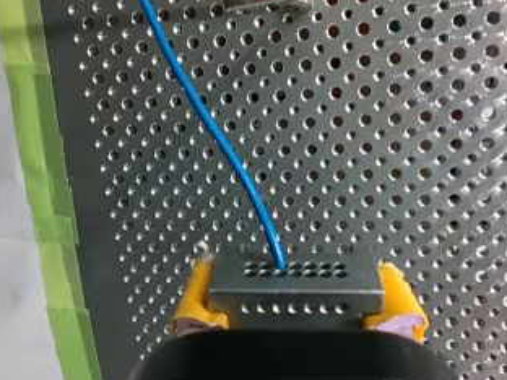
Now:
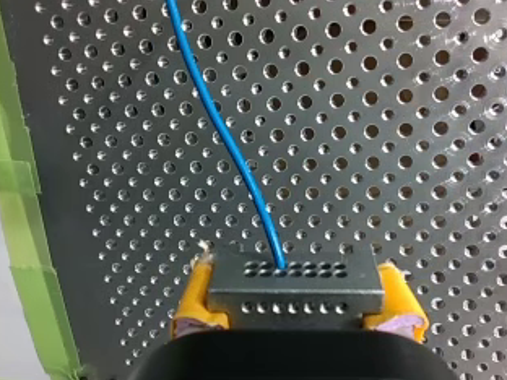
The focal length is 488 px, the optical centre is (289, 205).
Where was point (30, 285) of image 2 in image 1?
[62, 324]
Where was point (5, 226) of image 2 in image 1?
[44, 272]
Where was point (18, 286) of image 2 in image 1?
[52, 325]
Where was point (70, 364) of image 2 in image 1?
out of view
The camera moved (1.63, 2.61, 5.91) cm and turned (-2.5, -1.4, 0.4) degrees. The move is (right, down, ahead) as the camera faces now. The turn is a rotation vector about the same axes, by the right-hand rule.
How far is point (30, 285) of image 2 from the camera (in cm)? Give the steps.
Same point in image 1: (62, 324)
Lens distortion: small
Without the rotation = (62, 324) rotated by (2.5, 1.4, -0.4) degrees = (79, 302)
Disparity in x = 79 - 30 = 49 px
Pixels from centre = 79 - 289 = -210 px
Depth = (focal length * move right - pixels from centre * move ahead) / disparity = (488 * 1.63 - (-210) * 5.91) / 49 = (795.44 - (-1241.1)) / 49 = 2036.54 / 49 = 41.6 cm
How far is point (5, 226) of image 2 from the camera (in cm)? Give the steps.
Same point in image 1: (44, 272)
Lens distortion: small
Without the rotation = (44, 272) rotated by (2.5, 1.4, -0.4) degrees = (60, 251)
Disparity in x = 60 - 5 = 55 px
Pixels from centre = 60 - 289 = -229 px
Depth = (focal length * move right - pixels from centre * move ahead) / disparity = (488 * 1.63 - (-229) * 5.91) / 55 = (795.44 - (-1353.39)) / 55 = 2148.83 / 55 = 39.1 cm
